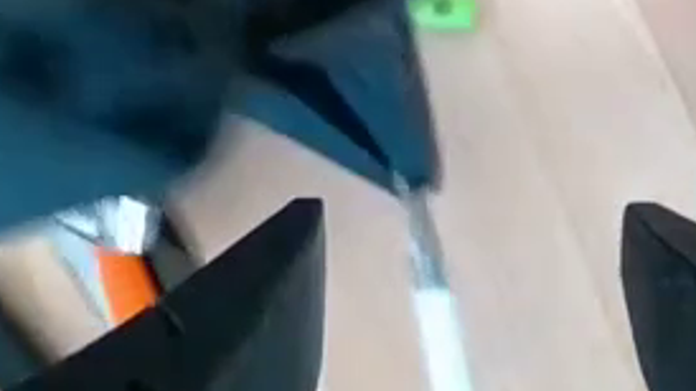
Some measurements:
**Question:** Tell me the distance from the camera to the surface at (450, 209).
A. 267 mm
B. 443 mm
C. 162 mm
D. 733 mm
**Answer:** A

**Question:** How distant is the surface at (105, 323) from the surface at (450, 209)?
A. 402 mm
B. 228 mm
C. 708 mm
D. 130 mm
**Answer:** D

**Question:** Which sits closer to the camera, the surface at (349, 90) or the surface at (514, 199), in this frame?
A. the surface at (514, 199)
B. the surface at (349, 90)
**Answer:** B

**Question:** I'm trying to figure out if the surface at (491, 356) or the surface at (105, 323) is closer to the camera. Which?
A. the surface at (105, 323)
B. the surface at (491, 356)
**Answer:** B

